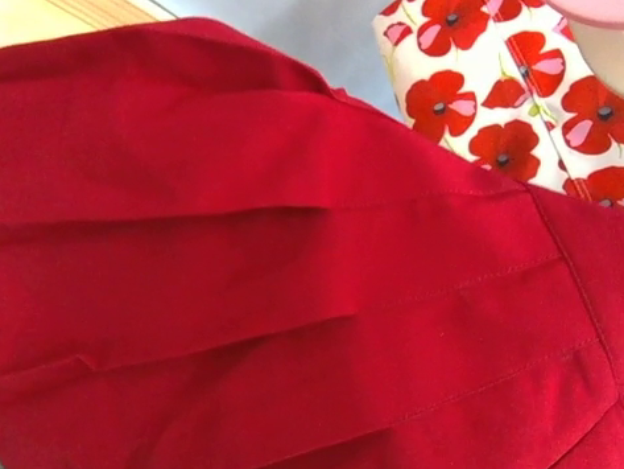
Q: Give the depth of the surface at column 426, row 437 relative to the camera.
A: 29.2 cm
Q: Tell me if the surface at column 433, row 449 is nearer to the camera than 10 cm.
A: No
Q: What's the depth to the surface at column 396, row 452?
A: 29.0 cm
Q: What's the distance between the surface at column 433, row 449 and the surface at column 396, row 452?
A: 1.9 cm
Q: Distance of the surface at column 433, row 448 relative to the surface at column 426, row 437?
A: 0.6 cm
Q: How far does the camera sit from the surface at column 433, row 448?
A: 29.1 cm
